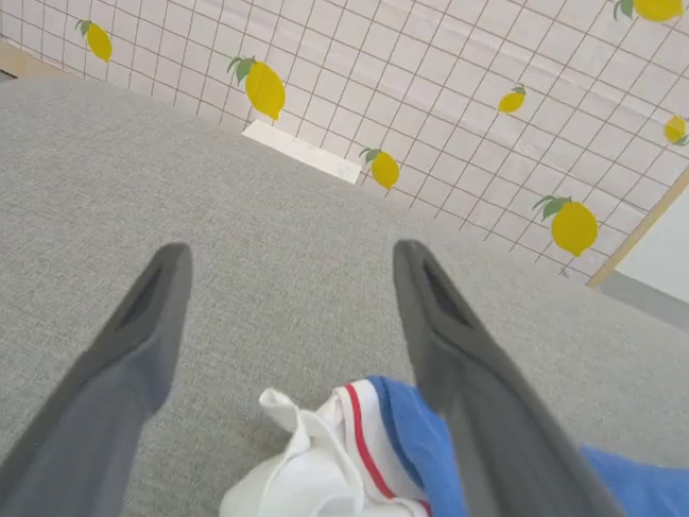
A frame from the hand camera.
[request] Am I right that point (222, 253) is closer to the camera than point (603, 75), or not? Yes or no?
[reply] yes
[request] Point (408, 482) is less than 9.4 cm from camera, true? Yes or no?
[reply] no
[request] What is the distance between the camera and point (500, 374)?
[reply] 7.8 cm
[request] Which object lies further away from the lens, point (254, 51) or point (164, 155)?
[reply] point (254, 51)
